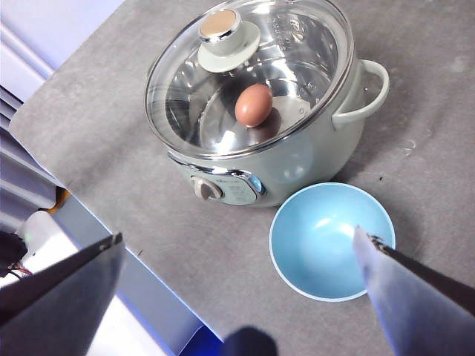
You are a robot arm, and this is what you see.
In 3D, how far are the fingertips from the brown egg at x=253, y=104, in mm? 291 millimetres
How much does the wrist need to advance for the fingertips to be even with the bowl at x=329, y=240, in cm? 20.7 centimetres
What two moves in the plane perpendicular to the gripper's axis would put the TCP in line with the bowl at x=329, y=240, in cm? 9.7 centimetres to the right, then 12.9 centimetres down
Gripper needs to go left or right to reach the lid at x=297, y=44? right
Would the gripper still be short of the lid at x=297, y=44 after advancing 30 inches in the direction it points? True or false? false
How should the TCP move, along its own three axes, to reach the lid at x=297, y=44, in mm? 64 millimetres to the right, then 75 millimetres up, then 309 millimetres forward
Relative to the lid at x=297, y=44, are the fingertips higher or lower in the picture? lower
